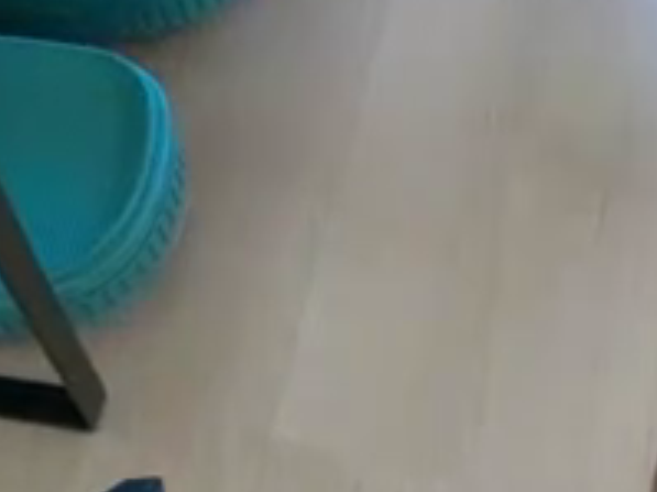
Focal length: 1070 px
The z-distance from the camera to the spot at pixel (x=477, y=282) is 305mm.
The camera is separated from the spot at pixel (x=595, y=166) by 327mm.
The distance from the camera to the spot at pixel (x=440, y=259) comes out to 308mm.
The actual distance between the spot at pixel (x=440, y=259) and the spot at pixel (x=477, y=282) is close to 12mm.
